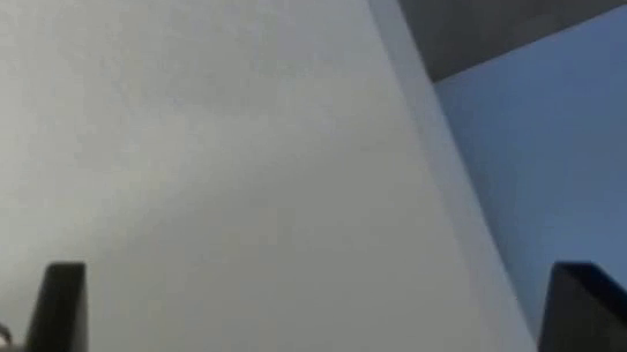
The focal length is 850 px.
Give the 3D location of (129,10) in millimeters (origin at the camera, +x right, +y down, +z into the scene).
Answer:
(-106, -96, 485)

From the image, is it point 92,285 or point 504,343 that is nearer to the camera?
point 504,343

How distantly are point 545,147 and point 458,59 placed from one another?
14.68 inches

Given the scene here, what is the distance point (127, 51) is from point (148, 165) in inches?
2.99

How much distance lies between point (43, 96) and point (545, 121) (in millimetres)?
1809

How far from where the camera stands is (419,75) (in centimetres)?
44.0

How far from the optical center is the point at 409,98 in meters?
0.42

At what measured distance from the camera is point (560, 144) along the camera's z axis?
210.9 centimetres

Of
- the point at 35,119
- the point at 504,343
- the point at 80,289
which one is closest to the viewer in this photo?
the point at 80,289

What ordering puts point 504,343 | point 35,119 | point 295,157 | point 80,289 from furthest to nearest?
point 35,119
point 295,157
point 504,343
point 80,289

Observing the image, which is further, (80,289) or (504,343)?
(504,343)

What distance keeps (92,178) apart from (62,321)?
33.3 centimetres

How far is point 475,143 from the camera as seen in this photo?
2196 mm

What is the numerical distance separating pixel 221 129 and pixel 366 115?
7.5 centimetres

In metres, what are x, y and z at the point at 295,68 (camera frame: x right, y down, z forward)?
(-0.010, -0.054, 0.438)

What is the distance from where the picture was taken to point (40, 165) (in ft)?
1.52

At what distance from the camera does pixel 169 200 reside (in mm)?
431

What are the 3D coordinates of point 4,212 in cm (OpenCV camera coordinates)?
(-17.5, 2.1, 45.9)

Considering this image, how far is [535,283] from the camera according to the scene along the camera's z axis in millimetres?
1987

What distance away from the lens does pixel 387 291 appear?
379 millimetres

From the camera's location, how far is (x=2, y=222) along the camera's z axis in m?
0.46

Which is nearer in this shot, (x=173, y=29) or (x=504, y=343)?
(x=504, y=343)
